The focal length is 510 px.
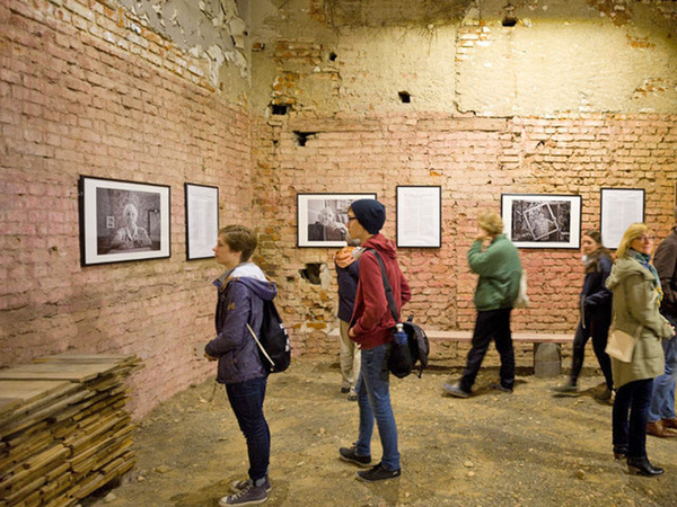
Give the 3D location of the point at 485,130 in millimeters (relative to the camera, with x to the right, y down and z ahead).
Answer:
(1985, -1665, 6867)

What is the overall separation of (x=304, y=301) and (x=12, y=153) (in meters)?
4.27

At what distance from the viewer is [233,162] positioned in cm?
660

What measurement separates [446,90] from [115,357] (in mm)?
5367

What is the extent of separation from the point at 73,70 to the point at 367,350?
3.13 meters

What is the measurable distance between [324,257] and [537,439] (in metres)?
3.61

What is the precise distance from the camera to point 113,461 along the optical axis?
3434mm

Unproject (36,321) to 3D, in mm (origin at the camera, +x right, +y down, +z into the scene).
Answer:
(-2153, 487, 3635)

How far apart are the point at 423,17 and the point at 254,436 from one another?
5972 millimetres

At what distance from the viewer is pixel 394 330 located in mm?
3330

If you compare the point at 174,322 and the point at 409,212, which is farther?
the point at 409,212

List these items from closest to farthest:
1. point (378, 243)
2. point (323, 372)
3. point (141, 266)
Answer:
point (378, 243), point (141, 266), point (323, 372)

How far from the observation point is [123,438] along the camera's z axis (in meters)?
3.53

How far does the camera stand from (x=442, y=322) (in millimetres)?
6992

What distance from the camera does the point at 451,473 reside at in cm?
375

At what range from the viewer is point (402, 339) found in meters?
3.29

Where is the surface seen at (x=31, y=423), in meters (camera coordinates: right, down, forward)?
(-1.61, 0.89, 2.67)

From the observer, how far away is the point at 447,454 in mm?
4066

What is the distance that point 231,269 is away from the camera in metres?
3.18

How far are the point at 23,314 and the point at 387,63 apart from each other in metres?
5.37

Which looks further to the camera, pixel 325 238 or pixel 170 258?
pixel 325 238

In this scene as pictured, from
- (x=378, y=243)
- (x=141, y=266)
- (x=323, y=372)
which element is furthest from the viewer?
(x=323, y=372)

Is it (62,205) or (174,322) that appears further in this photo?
(174,322)
